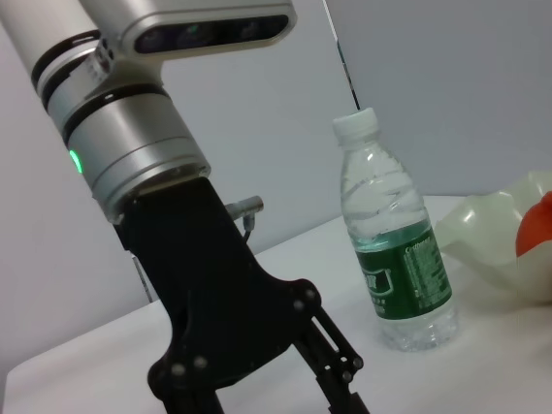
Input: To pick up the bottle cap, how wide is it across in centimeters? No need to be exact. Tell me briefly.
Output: The bottle cap: about 2cm.
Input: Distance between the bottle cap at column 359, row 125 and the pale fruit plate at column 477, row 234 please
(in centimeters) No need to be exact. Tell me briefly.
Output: It comes to 20cm.
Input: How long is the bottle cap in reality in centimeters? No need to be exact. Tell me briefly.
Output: I'd put the bottle cap at 3cm.
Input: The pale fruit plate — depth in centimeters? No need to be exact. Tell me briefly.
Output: That's 54cm.
